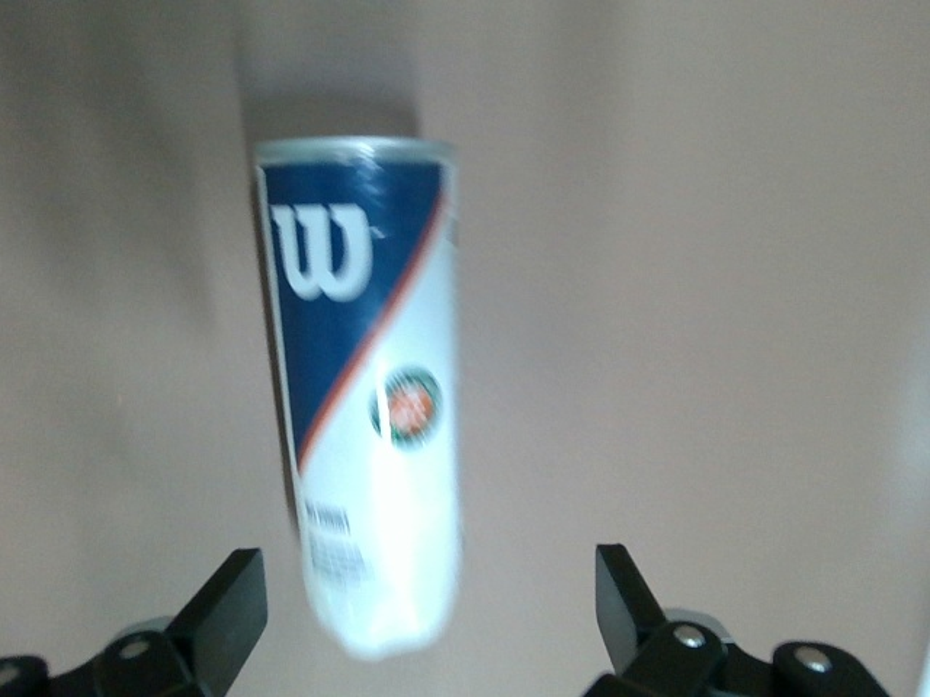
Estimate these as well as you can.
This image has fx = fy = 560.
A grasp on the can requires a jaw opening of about 6.9 cm.
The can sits 19.0 cm from the camera.
